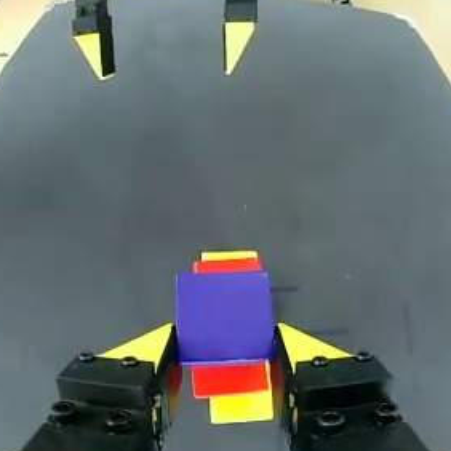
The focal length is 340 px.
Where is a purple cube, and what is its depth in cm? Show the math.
Pixel: (224, 325)
Opposite edges: (175, 319), (272, 316)
Size in pixels = √((272 − 175)² + (319 − 316)²) = 97 px
Real size ≈ 2.9 cm
Depth = focal length × real size / size in pixels = 340 × 2.9 / 97 = 10.2 cm
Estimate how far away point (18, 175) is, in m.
0.30
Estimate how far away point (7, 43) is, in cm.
165.7
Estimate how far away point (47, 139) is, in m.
0.32
